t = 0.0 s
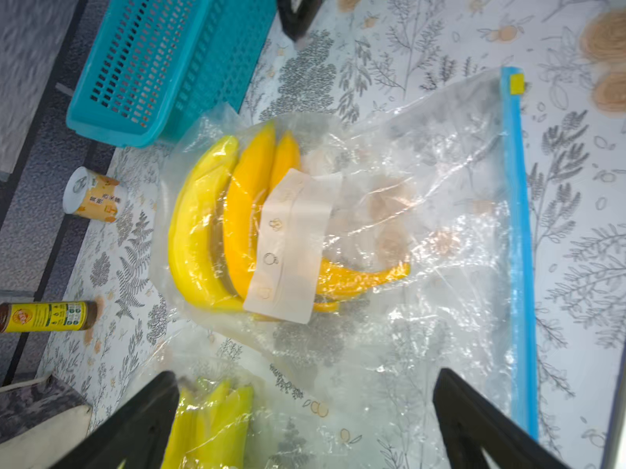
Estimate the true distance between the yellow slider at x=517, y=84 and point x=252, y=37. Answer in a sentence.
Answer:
As the crow flies, the yellow slider at x=517, y=84 to point x=252, y=37 is 29.4 cm.
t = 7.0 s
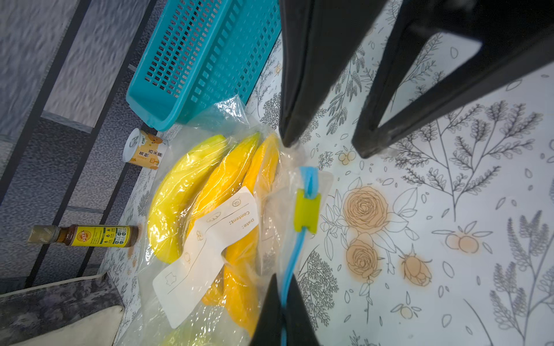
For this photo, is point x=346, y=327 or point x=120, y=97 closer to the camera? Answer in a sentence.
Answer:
From the camera's viewpoint, the closer of point x=346, y=327 and point x=120, y=97 is point x=346, y=327.
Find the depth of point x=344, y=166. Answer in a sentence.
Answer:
The estimated depth of point x=344, y=166 from the camera is 20.2 cm.
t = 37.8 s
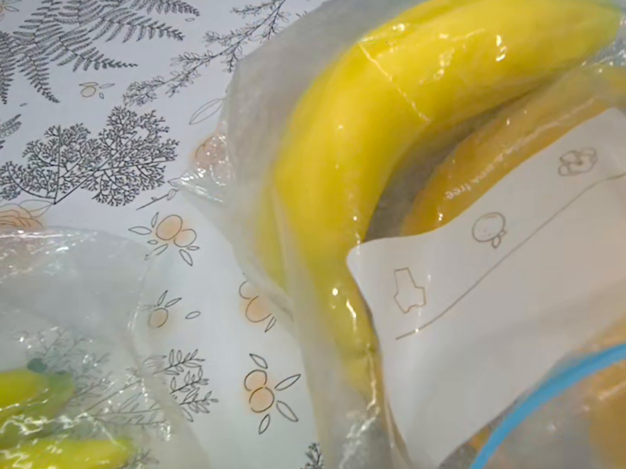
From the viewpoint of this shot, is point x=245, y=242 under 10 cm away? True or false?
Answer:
False
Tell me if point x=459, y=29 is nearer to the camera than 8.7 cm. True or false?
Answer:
False
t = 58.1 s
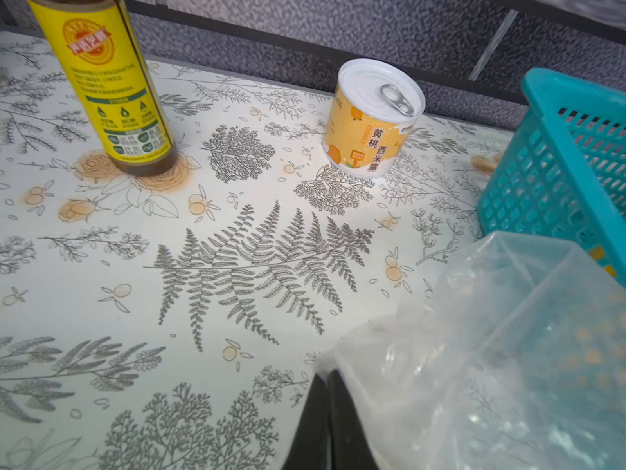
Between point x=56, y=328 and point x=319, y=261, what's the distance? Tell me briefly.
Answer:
The straight-line distance between point x=56, y=328 and point x=319, y=261 is 15.4 cm.
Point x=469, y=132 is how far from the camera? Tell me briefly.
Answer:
Point x=469, y=132 has a depth from the camera of 31.5 cm.
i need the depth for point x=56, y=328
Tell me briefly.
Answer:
From the lens, point x=56, y=328 is about 14.8 cm away.
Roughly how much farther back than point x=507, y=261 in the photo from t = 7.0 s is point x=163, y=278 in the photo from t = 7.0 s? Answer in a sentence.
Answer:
Subtracting the depth of point x=507, y=261 in the photo from t = 7.0 s from that of point x=163, y=278 in the photo from t = 7.0 s gives 8.3 cm.
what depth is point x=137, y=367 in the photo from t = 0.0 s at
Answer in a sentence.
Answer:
Measured from the camera, point x=137, y=367 in the photo from t = 0.0 s is 34.4 cm away.
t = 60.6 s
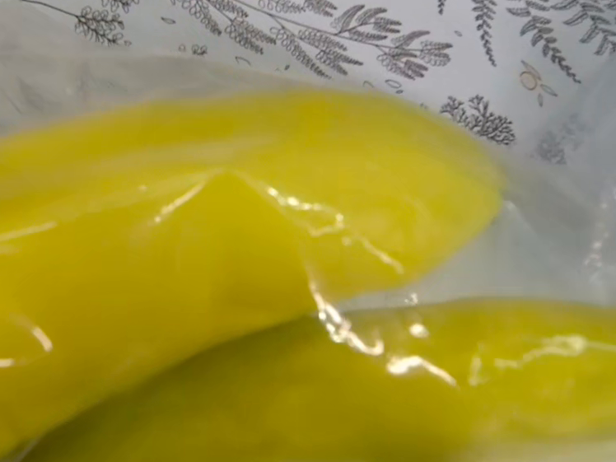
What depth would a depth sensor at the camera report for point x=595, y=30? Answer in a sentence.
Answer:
Relative to the camera, point x=595, y=30 sits at a depth of 26.5 cm.
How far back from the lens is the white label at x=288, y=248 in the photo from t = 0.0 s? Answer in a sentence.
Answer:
Along the camera's viewing axis, the white label at x=288, y=248 in the photo from t = 0.0 s is 20.6 cm out.
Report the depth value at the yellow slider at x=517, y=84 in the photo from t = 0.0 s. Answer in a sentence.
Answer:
Looking through the camera, the yellow slider at x=517, y=84 in the photo from t = 0.0 s is about 20.1 cm away.
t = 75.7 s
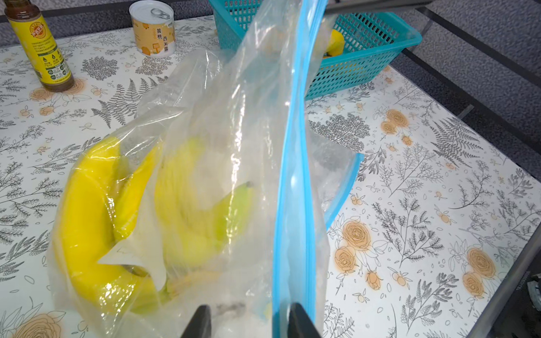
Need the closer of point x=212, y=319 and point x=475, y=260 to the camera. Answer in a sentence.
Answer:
Looking at point x=212, y=319 and point x=475, y=260, what sits nearer the lens is point x=212, y=319.
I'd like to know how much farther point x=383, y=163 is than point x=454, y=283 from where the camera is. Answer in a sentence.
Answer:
The offset in depth of point x=383, y=163 relative to point x=454, y=283 is 9.5 cm.
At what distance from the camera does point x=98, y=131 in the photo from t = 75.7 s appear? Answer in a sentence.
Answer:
By my estimate, point x=98, y=131 in the photo from t = 75.7 s is 33.8 cm from the camera.
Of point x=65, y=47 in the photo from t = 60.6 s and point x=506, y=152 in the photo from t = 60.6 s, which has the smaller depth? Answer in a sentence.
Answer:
Of point x=65, y=47 in the photo from t = 60.6 s and point x=506, y=152 in the photo from t = 60.6 s, the one in front from the camera's view is point x=65, y=47 in the photo from t = 60.6 s.
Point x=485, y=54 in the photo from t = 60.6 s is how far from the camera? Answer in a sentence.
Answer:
Relative to the camera, point x=485, y=54 in the photo from t = 60.6 s sits at a depth of 23.6 cm.
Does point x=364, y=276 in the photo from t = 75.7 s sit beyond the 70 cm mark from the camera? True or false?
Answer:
False
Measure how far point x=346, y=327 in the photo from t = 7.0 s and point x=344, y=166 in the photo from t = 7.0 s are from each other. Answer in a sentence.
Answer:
A string stretched from point x=346, y=327 in the photo from t = 7.0 s to point x=344, y=166 in the photo from t = 7.0 s would measure 13.5 cm.
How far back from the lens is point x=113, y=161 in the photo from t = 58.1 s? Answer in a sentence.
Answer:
The camera is separated from point x=113, y=161 in the photo from t = 58.1 s by 19.1 cm.
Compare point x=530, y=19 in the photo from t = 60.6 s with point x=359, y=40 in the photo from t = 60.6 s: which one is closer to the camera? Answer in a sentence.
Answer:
In the depth comparison of point x=530, y=19 in the photo from t = 60.6 s and point x=359, y=40 in the photo from t = 60.6 s, the closer one is point x=359, y=40 in the photo from t = 60.6 s.
